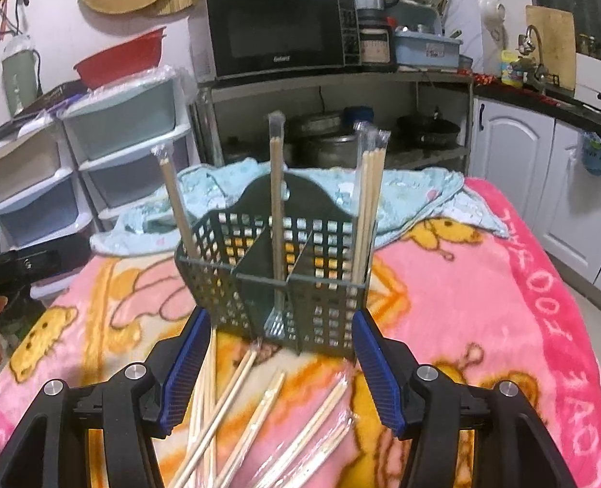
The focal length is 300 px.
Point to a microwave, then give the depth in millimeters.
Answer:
[279, 33], 646 millimeters

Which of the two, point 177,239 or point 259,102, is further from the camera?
point 259,102

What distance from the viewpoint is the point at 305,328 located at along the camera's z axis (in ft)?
0.867

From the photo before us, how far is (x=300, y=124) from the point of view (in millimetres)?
967

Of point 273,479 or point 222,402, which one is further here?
point 222,402

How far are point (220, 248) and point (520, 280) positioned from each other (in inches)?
15.57

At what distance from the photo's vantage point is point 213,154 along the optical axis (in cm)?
72.4

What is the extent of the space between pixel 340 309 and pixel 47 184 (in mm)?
822

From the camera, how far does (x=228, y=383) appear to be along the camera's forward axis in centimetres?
26.0

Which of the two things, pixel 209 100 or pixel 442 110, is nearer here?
pixel 209 100

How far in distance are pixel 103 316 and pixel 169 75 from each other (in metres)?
0.584

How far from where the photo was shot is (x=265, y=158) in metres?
1.039

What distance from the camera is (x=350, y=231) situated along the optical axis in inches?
10.69

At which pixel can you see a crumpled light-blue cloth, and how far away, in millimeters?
(404, 194), 495 millimeters

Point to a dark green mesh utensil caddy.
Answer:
[284, 286]

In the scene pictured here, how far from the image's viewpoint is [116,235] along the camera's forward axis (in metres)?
0.487

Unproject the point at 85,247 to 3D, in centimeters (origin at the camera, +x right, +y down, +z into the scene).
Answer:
(-65.3, 1.2, 73.1)

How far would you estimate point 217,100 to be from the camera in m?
0.653

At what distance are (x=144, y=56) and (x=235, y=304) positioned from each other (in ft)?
2.359

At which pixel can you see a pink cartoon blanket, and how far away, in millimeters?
[476, 310], 300 millimeters

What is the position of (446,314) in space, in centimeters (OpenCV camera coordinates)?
(16.8, 8.1, 30.4)
